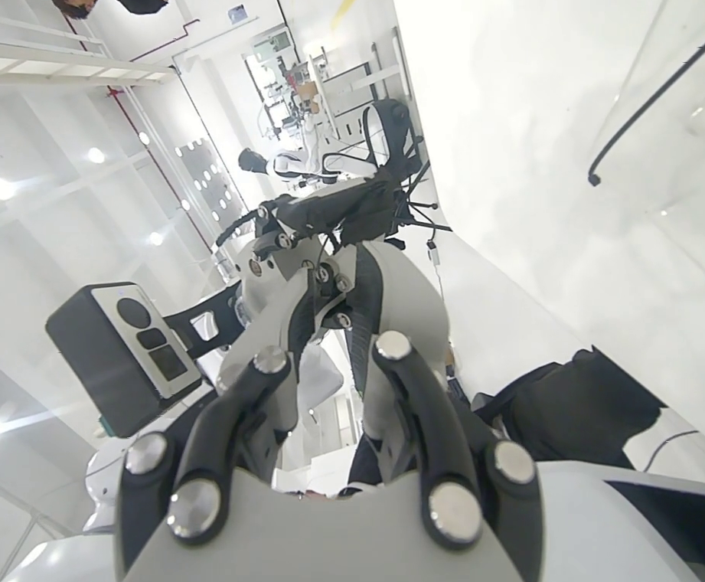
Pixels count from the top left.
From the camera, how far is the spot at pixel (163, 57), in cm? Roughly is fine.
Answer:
Approximately 540 centimetres.
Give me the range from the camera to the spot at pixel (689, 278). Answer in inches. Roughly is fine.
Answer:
Approximately 7 inches.
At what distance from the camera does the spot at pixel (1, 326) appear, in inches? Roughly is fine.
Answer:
Approximately 130 inches.
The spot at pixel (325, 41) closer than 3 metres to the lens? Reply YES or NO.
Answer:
NO.
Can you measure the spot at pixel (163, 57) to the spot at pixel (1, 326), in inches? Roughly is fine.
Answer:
Approximately 194 inches.
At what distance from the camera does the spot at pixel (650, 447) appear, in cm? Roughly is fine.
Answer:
Approximately 99 centimetres.
